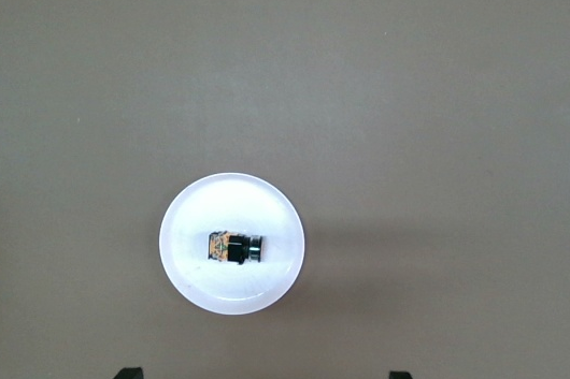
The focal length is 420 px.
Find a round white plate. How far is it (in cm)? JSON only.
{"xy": [236, 202], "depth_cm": 53.2}
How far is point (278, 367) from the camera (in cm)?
57.6
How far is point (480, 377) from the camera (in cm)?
58.3
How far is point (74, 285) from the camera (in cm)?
55.2
